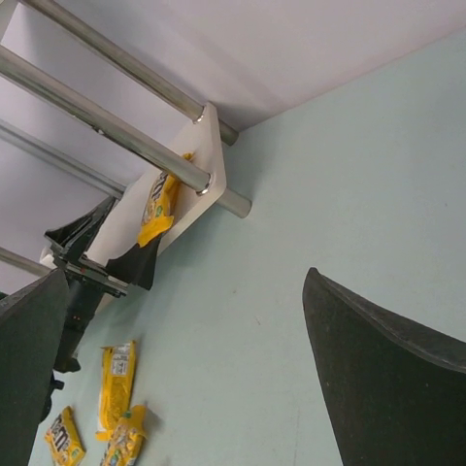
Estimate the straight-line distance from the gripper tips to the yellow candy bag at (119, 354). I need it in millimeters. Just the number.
448
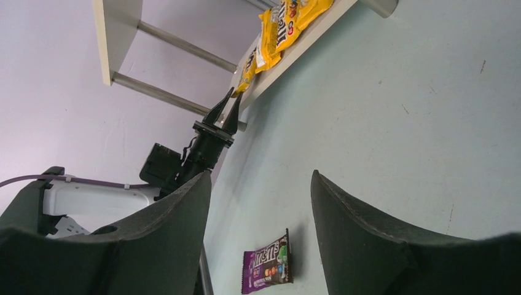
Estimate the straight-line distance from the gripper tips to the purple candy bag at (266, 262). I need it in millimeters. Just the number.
250
